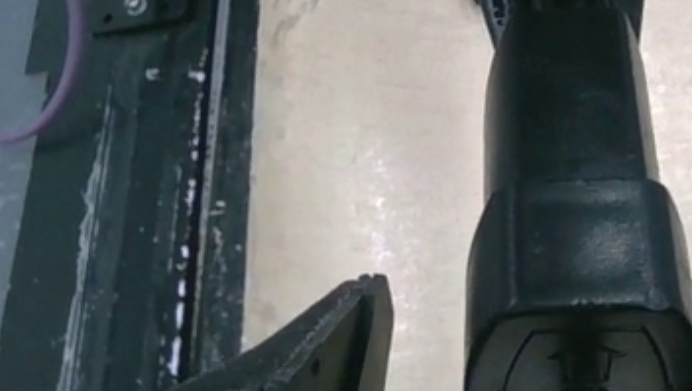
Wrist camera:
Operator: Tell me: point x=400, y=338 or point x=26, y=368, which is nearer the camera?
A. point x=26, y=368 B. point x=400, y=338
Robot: B.
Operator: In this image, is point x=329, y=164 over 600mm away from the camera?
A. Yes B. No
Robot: B.
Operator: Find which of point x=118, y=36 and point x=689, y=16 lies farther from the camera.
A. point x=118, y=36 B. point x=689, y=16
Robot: A.
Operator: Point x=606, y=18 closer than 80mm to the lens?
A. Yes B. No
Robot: B.
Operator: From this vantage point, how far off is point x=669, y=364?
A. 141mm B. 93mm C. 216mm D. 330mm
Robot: B.
